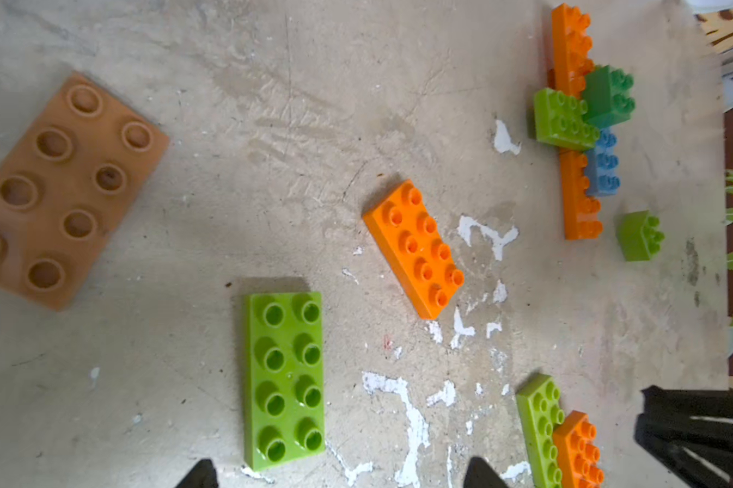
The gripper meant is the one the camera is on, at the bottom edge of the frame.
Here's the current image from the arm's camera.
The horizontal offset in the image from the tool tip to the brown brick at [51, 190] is 8.7 centimetres to the left.
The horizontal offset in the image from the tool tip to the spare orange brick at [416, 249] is 3.6 centimetres to the right.
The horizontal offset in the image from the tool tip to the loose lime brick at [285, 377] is 2.4 centimetres to the left.
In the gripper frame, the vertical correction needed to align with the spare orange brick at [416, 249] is 1.5 centimetres up.
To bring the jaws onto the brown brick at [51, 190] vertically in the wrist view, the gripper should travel 5.9 centimetres up.
